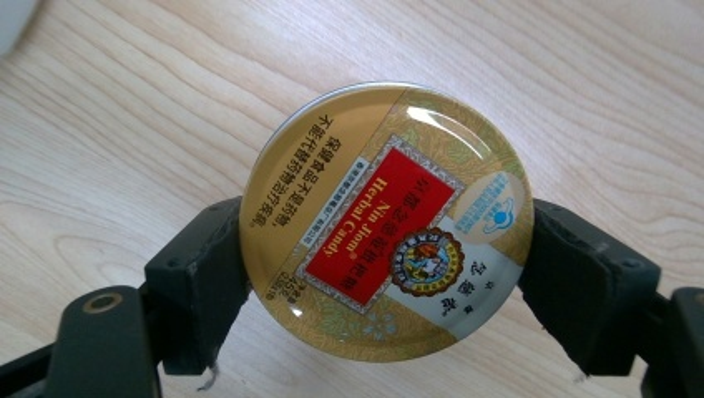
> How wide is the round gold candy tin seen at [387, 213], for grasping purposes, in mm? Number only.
66
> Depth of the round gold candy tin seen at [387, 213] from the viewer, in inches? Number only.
3.1
